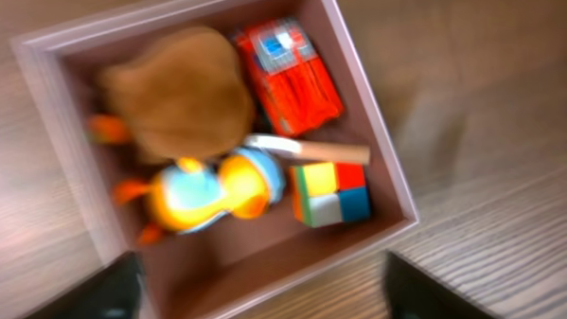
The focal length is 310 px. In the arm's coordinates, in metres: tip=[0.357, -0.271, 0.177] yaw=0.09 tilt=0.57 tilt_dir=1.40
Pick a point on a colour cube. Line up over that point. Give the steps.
Colour cube: pixel (330, 186)
Where the gripper would land: (228, 213)
Error right in the picture ≈ 0.077 m
Error up in the picture ≈ 0.026 m
Picture right, in the arm's axes = (cos(yaw), sin(yaw)) = (cos(0.09), sin(0.09)) = (0.996, 0.090)
Picture up, in the arm's axes = (-sin(yaw), cos(yaw)) = (-0.090, 0.996)
Move = error right × picture right + error up × picture up = 0.077 × (0.996, 0.090) + 0.026 × (-0.090, 0.996) = (0.074, 0.033) m
New position = tip + move = (0.357, -0.271) + (0.074, 0.033) = (0.431, -0.238) m
Length of the move = √(0.074² + 0.033²) = 0.081 m
Lined up before moving (within 0.02 m)? 0.081 ≥ 0.02, so no
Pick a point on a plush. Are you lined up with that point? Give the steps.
Plush: pixel (179, 98)
Where the gripper would land: (228, 213)
Error right in the picture ≈ -0.038 m
Error up in the picture ≈ 0.080 m
Picture right, in the arm's axes = (cos(yaw), sin(yaw)) = (cos(0.09), sin(0.09)) = (0.996, 0.090)
Picture up, in the arm's axes = (-sin(yaw), cos(yaw)) = (-0.090, 0.996)
Move = error right × picture right + error up × picture up = -0.038 × (0.996, 0.090) + 0.080 × (-0.090, 0.996) = (-0.045, 0.076) m
New position = tip + move = (0.357, -0.271) + (-0.045, 0.076) = (0.312, -0.195) m
Length of the move = √((-0.045)² + 0.076²) = 0.088 m
Lined up (within 0.02 m)? 0.088 ≥ 0.02, so no
